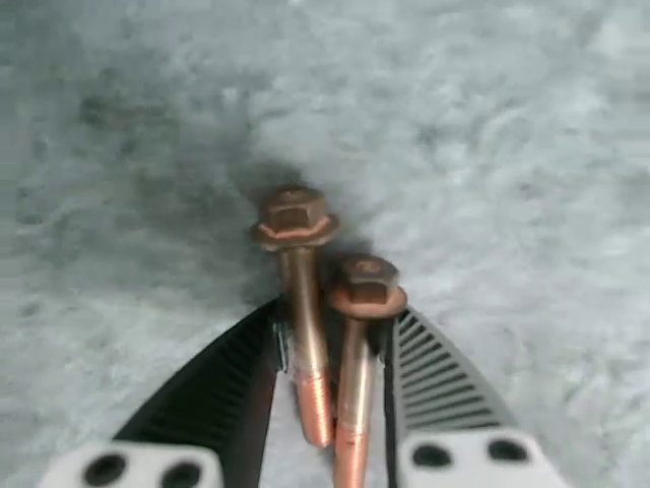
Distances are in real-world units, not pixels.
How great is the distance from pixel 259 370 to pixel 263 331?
0.011 meters

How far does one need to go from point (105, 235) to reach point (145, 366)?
0.038m

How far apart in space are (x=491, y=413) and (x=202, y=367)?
5.8 centimetres

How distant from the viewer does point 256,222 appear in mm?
108

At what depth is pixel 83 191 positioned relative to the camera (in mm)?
106

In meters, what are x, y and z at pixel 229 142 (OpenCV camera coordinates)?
(-0.022, -0.022, 0.101)

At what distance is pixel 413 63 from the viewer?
9.5 centimetres

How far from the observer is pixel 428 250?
11.0cm

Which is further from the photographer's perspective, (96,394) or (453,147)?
(96,394)

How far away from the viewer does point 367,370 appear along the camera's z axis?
0.111 meters

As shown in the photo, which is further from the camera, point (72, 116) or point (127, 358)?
point (127, 358)

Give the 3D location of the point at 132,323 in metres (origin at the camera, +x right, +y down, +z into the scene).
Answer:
(-0.050, 0.021, 0.119)

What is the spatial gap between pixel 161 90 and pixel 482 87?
0.222 ft

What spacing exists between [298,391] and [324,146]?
0.212 feet

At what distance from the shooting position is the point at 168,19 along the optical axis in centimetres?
9.3

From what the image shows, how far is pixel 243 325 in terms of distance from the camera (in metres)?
0.111

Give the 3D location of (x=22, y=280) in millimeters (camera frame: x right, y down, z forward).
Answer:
(-76, 9, 115)

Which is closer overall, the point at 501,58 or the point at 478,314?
the point at 501,58

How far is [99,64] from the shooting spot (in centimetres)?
9.6

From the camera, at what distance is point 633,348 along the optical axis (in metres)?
0.119
